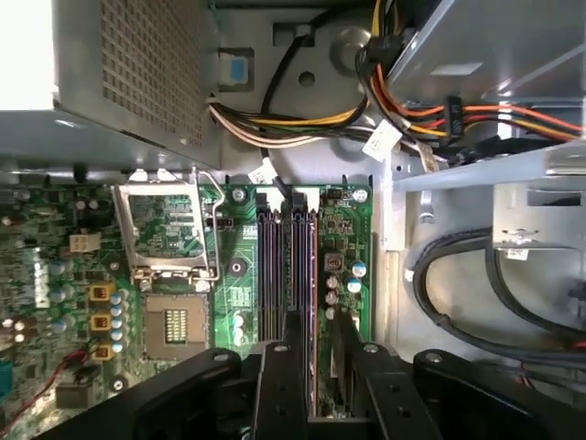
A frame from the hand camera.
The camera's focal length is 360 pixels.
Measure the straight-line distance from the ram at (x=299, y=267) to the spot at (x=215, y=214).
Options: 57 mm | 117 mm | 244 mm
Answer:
57 mm
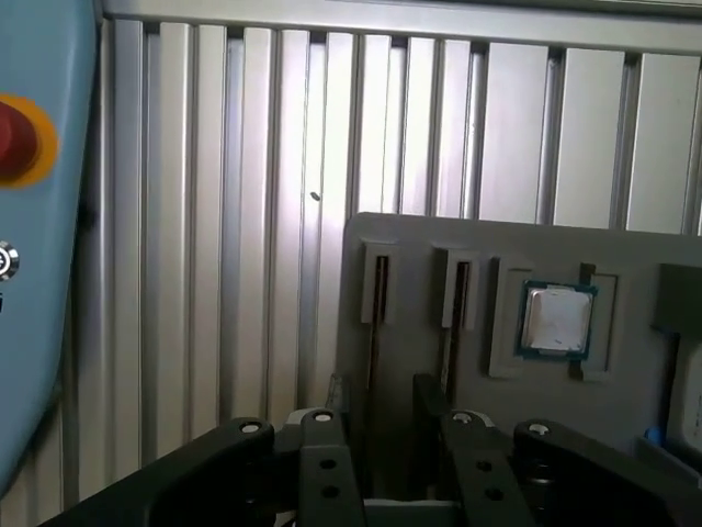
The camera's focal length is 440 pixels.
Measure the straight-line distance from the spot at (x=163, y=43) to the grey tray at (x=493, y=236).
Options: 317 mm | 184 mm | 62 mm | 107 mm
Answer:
184 mm
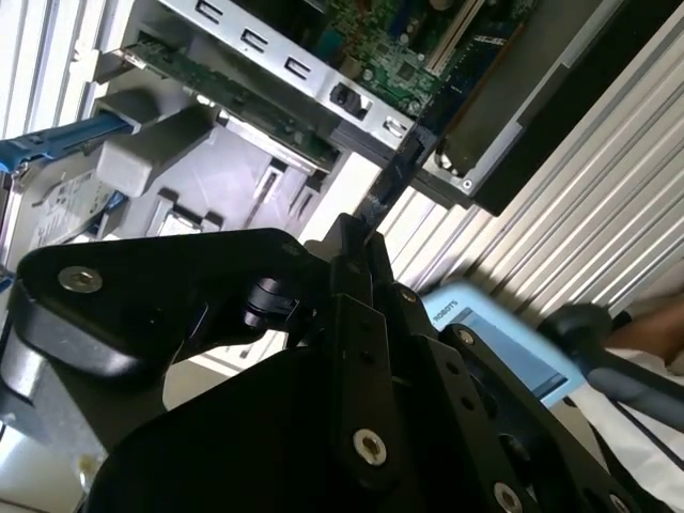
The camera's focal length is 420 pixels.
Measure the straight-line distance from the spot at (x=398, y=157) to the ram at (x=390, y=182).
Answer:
10 mm
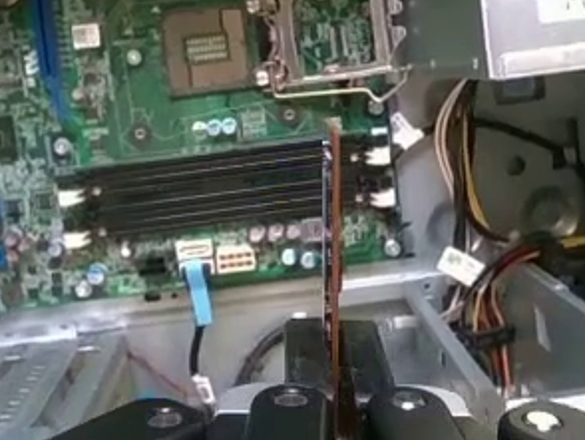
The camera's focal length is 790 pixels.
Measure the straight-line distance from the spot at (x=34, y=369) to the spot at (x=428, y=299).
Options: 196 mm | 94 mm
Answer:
196 mm
